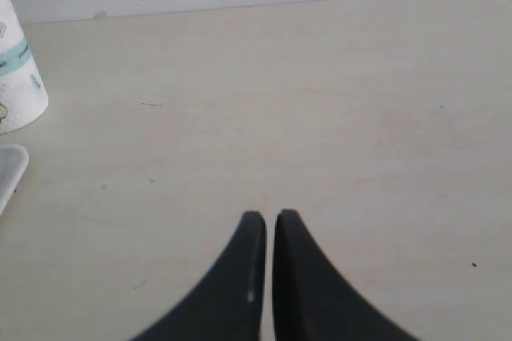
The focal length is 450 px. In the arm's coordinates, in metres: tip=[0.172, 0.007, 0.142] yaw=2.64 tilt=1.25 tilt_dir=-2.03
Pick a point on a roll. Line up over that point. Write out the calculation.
Roll: pixel (7, 79)
Where the gripper would land: below the picture
Gap right in the picture ≈ -0.260 m
Gap up in the picture ≈ 0.282 m
Picture right, in the arm's axes = (cos(yaw), sin(yaw)) = (cos(2.64), sin(2.64)) = (-0.877, 0.481)
Picture up, in the arm's axes = (-sin(yaw), cos(yaw)) = (-0.481, -0.877)
Move = gap right * picture right + gap up * picture up = -0.260 * (-0.877, 0.481) + 0.282 * (-0.481, -0.877) = (0.092, -0.372) m
Goal = tip + move = (0.172, 0.007) + (0.092, -0.372) = (0.264, -0.365) m
Length of the move = sqrt(0.092^2 + (-0.372)^2) = 0.383 m
Already lined up (within 0.02 m)? 0.383 >= 0.02, so no
